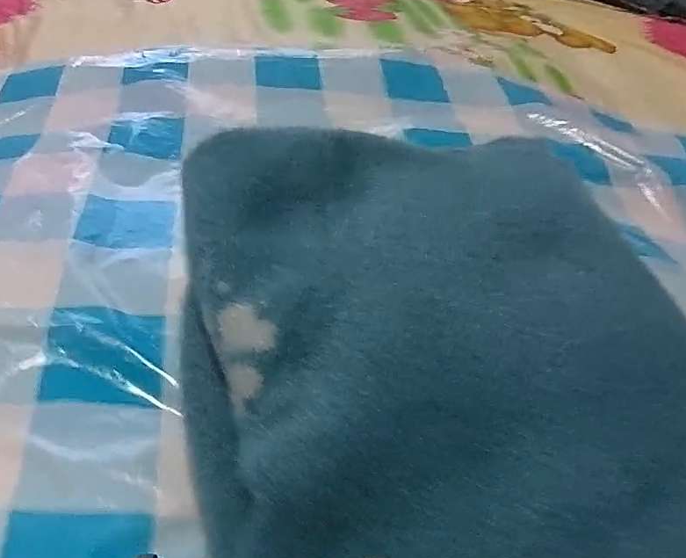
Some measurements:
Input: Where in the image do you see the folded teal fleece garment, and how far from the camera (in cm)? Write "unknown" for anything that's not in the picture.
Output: <472, 371>, 21 centimetres
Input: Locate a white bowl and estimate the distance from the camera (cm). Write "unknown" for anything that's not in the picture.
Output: unknown
